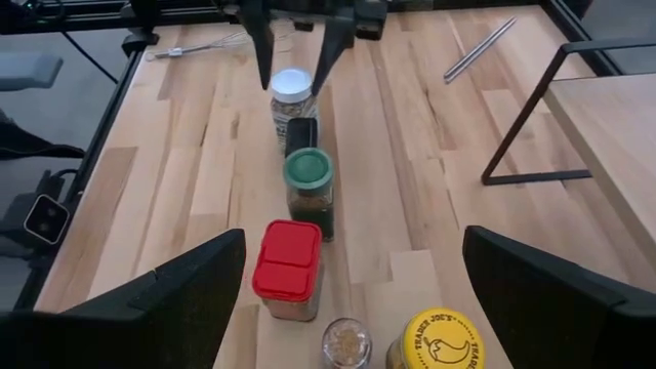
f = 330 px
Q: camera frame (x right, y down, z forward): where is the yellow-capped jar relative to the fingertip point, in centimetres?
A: (5.7, 7.9, 9.4)
